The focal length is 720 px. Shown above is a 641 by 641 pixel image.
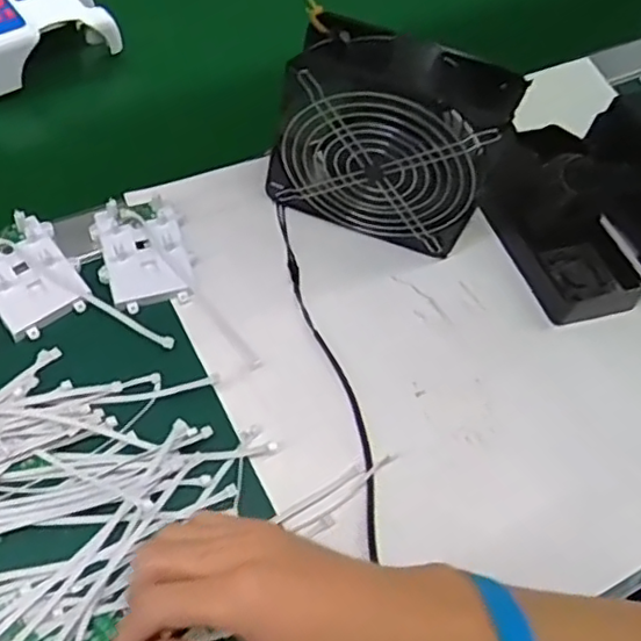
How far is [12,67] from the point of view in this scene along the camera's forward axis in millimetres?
555

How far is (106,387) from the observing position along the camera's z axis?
45.4cm

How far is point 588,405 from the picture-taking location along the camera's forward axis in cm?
51.7

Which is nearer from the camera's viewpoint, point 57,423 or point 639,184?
point 57,423

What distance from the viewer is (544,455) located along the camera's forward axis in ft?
1.63

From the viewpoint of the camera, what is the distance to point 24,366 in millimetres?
460

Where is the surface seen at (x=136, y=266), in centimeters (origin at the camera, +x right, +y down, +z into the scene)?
(-13.2, -3.9, 50.3)

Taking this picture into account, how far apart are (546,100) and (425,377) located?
44.7cm

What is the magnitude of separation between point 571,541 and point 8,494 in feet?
1.12

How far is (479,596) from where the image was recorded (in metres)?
0.37

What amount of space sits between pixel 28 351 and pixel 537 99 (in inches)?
24.61

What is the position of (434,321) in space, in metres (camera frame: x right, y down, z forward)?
(0.082, -0.001, 0.536)

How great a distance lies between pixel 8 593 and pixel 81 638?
4.8 centimetres

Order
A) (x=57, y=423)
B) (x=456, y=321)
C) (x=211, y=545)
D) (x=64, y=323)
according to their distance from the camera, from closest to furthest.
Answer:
(x=211, y=545) < (x=57, y=423) < (x=64, y=323) < (x=456, y=321)

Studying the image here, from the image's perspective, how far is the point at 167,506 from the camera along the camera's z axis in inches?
16.87

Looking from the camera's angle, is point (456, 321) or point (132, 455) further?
point (456, 321)

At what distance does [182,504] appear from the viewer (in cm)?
43.5

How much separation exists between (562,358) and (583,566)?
13.6 centimetres

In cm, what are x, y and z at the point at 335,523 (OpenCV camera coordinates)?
(0.7, 11.9, 44.5)

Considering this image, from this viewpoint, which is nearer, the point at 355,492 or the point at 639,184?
the point at 355,492

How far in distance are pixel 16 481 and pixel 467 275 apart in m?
0.35

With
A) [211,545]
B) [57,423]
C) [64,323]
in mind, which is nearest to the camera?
[211,545]

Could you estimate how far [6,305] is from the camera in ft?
1.54
